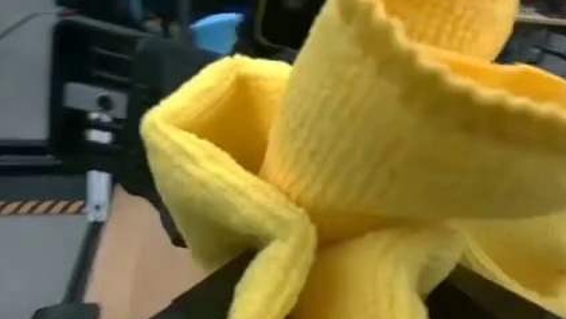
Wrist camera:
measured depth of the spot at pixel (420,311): 7.3 cm
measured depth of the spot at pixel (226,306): 7.3 cm
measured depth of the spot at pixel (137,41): 15.5 cm
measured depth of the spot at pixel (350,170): 7.4 cm
